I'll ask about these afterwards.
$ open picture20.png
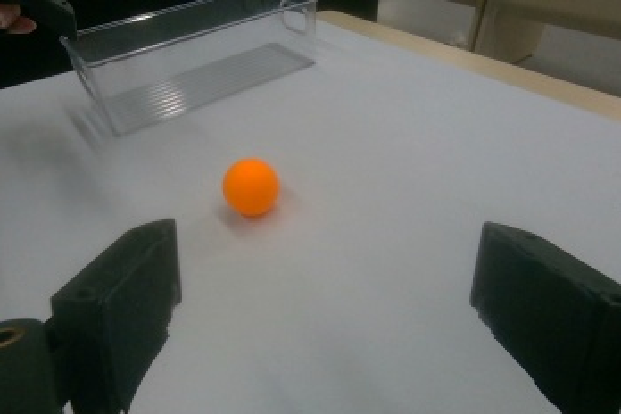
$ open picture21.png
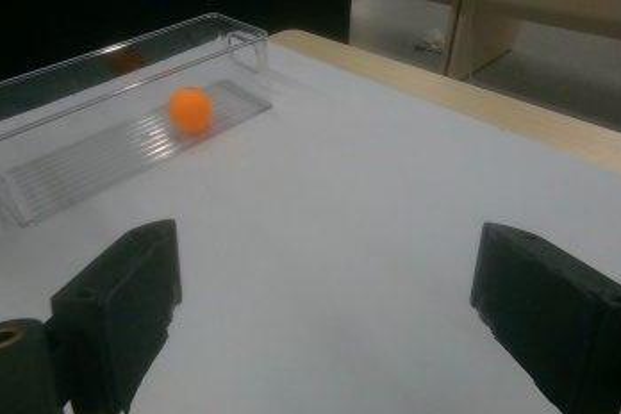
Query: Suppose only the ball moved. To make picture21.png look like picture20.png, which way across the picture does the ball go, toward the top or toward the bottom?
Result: Toward the bottom
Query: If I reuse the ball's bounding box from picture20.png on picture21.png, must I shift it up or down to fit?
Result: Up
